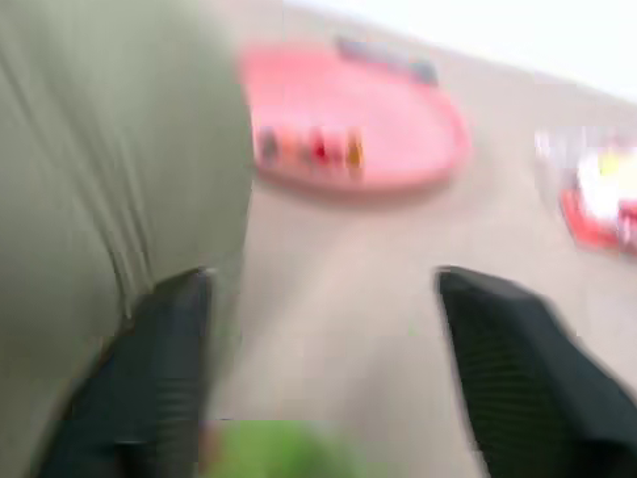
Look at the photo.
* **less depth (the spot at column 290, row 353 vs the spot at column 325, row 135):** spot at column 290, row 353
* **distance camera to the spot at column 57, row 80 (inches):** 3.1
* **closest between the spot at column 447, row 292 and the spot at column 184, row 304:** spot at column 184, row 304
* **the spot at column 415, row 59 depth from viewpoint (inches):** 23.1
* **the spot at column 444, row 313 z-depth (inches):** 4.1
